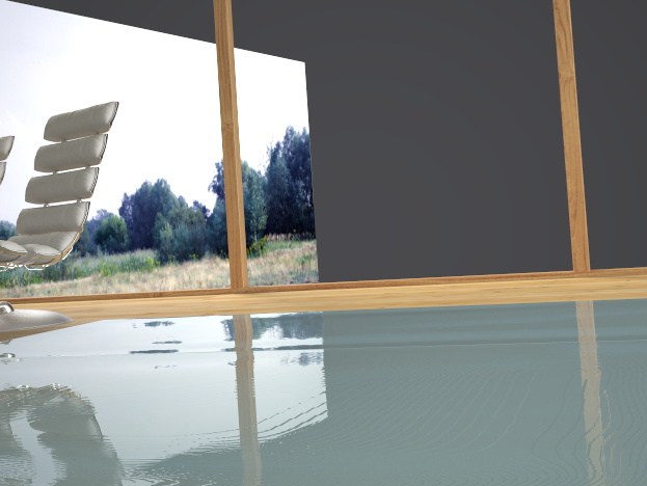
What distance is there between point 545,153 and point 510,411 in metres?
3.28

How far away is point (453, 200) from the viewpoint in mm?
4810

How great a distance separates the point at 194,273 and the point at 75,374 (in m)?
2.90

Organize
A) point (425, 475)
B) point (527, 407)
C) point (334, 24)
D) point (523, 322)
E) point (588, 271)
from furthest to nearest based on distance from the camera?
1. point (334, 24)
2. point (588, 271)
3. point (523, 322)
4. point (527, 407)
5. point (425, 475)

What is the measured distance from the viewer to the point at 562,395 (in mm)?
1675

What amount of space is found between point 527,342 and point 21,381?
4.22 feet

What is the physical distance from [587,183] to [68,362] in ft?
9.49

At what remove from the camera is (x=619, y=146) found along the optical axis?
4.53m

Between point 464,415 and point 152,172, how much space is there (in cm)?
406

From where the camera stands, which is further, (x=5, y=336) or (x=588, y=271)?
(x=588, y=271)

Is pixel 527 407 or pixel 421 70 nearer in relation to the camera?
pixel 527 407

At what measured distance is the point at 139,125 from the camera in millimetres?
5386

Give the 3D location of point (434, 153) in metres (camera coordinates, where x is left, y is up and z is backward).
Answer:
(-0.59, 0.48, -4.83)

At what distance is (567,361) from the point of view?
80.3 inches

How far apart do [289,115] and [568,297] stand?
211 centimetres

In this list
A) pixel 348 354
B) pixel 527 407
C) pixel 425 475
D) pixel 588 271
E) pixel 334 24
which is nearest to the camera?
pixel 425 475

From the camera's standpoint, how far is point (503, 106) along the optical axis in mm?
4709

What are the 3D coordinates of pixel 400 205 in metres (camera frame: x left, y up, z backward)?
(-0.41, 0.20, -4.90)

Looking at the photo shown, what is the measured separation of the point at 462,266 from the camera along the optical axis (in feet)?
15.8

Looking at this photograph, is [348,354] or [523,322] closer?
[348,354]

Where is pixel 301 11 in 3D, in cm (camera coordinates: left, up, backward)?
(12, 128, -504)

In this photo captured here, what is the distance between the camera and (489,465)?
1240mm

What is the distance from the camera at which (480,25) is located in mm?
4731
